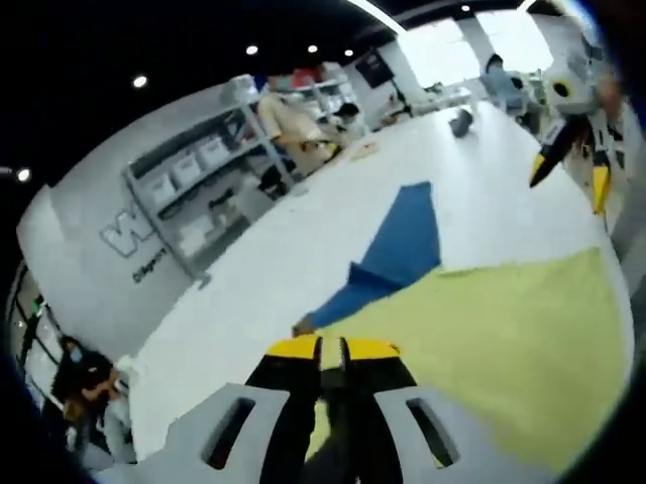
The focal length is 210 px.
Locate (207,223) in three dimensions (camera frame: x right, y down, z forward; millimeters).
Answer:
(-1296, -213, 2073)

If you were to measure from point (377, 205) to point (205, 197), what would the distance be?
246.5 centimetres

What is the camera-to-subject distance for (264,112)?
124.3 cm

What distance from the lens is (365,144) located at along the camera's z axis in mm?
1280

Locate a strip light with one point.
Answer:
[375, 14]

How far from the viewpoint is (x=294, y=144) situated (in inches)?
55.66

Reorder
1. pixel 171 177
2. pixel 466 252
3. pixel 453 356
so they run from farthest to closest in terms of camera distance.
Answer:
pixel 171 177 > pixel 466 252 > pixel 453 356

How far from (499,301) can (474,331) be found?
0.05 m

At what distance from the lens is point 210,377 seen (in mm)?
297

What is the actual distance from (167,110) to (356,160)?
2.76 metres

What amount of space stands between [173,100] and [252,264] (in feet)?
10.00

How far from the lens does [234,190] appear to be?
2608 mm

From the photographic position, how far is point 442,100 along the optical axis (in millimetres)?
2345

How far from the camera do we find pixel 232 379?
0.28 m

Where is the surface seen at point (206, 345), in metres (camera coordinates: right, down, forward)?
(-0.269, 0.228, 0.386)

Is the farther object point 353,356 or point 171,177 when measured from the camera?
point 171,177

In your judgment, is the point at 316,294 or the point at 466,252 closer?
the point at 466,252

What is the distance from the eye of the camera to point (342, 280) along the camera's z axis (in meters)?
0.36
